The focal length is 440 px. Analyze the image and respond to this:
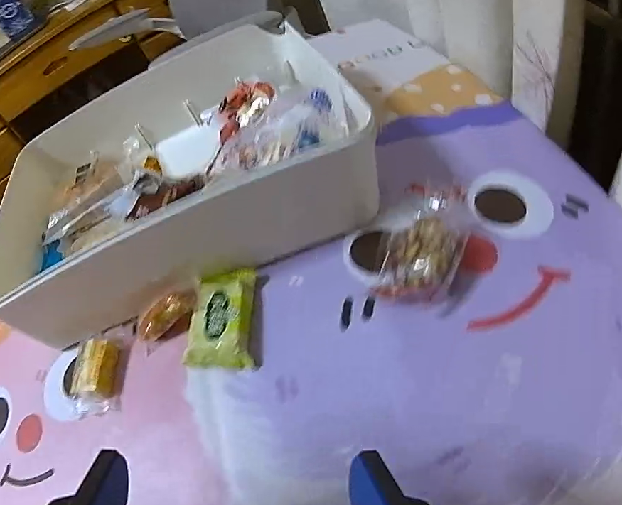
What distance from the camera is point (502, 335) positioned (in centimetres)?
24.1

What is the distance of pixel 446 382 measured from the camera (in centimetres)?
23.2

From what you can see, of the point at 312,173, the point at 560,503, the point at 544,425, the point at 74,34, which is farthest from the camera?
the point at 74,34

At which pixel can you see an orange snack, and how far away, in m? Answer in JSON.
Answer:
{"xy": [165, 314], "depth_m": 0.282}

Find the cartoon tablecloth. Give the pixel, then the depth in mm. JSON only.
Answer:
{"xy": [519, 408], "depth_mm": 212}

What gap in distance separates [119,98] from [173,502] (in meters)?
0.385

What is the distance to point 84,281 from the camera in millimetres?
262

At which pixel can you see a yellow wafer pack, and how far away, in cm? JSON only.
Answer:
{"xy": [94, 366], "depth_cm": 27.6}

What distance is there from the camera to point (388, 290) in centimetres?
27.2

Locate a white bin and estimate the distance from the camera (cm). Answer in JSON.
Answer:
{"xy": [195, 240], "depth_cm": 26.8}

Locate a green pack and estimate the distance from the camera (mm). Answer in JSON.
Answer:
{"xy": [222, 319], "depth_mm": 274}

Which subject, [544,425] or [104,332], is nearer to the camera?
[544,425]

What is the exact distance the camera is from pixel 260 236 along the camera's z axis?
28.6 cm

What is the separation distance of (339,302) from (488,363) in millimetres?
102

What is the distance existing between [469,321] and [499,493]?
10.3 cm

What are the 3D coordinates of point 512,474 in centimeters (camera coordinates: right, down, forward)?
(11.2, 10.9, 19.2)

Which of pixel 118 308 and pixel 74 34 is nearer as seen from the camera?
pixel 118 308

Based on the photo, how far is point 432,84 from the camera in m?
0.410

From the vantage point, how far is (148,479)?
232 mm

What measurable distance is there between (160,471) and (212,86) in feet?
1.219

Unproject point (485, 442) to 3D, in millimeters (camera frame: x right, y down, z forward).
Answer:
(98, 96, 206)

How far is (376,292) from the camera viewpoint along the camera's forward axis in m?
0.279
